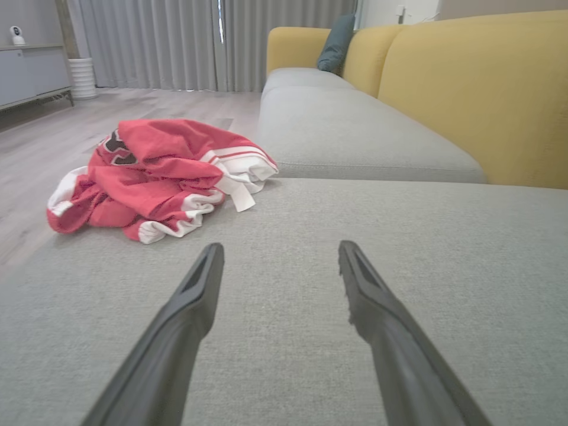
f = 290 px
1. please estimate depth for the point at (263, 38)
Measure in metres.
3.324 m
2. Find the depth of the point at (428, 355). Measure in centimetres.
6.1 cm
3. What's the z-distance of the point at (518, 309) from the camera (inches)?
9.4 in
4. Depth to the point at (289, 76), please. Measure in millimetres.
1929 mm
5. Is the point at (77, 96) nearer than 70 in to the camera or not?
no
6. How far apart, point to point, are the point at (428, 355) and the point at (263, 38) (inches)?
151.1 in
